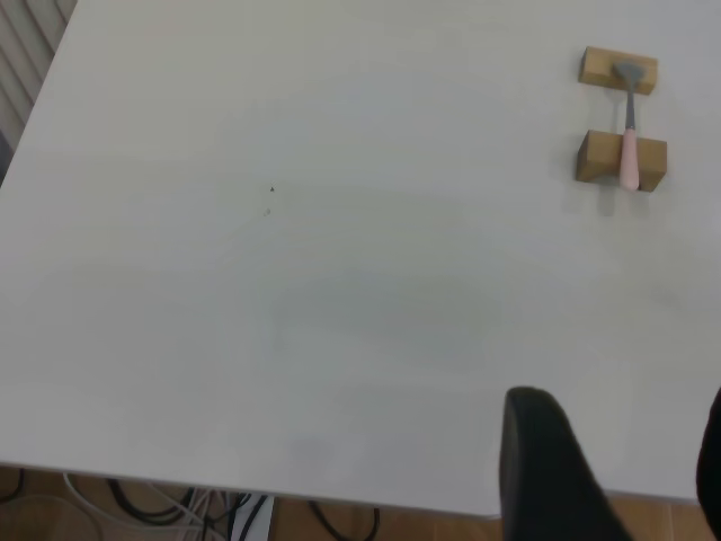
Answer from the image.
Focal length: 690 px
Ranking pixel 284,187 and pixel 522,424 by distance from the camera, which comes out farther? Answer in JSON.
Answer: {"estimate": "pixel 284,187"}
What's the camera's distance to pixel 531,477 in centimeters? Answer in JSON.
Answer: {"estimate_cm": 9.3}
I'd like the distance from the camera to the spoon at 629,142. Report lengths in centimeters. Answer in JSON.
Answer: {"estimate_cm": 53.4}
